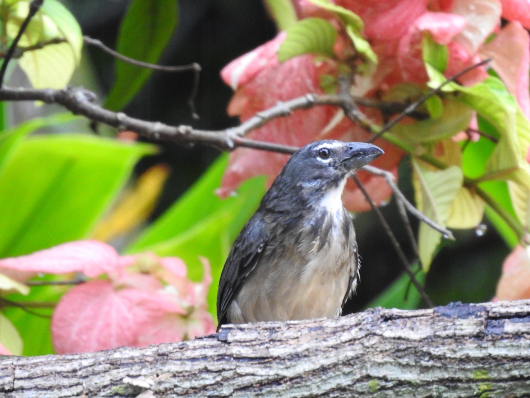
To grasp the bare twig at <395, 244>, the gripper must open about 3 mm.
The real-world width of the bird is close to 62 mm.
